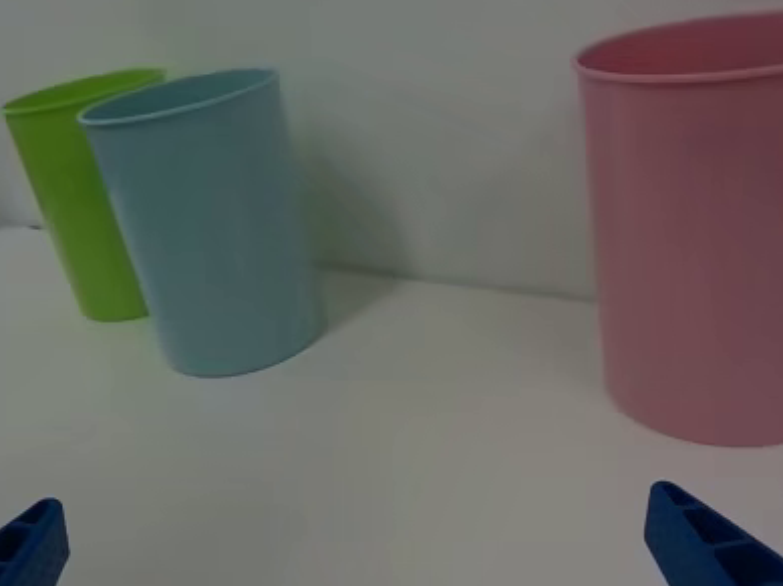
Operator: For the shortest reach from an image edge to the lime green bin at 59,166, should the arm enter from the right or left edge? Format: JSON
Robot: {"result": "left"}
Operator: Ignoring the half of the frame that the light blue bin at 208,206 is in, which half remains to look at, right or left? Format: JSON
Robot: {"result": "right"}
